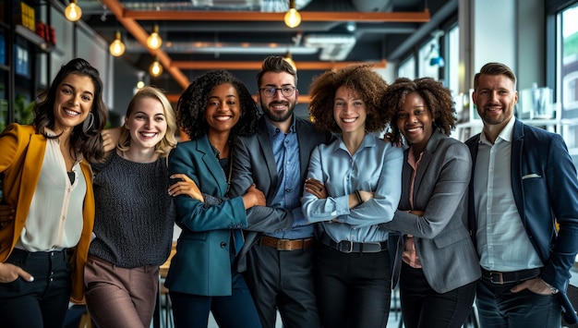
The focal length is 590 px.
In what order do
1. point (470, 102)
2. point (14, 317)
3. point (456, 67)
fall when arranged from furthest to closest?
point (456, 67), point (470, 102), point (14, 317)

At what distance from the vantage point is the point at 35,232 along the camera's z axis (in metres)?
2.63

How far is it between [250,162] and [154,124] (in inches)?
20.5

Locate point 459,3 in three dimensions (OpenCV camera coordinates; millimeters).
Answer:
(2161, -2038, 7430)

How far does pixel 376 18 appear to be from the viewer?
8617 mm

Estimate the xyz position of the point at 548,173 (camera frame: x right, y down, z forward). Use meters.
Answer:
(1.22, 0.04, 2.74)

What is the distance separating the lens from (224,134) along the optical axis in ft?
10.1

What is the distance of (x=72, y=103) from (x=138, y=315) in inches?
41.6

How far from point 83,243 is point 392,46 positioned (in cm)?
1070

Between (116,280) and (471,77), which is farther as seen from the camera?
(471,77)

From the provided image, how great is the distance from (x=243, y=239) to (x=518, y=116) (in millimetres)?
3635

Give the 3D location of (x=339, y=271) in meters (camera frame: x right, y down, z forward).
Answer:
(0.25, 0.53, 2.90)

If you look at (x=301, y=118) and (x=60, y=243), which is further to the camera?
(x=301, y=118)

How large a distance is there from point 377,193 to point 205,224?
84 centimetres

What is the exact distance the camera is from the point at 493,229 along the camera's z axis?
2.85 metres

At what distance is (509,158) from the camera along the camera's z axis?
286 centimetres

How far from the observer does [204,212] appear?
108 inches

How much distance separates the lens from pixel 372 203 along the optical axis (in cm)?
278

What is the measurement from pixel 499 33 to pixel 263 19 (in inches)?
152

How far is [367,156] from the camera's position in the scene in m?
2.99

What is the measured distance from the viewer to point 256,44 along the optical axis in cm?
1109

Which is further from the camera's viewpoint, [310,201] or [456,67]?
[456,67]

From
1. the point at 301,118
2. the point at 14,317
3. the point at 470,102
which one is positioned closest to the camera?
the point at 14,317
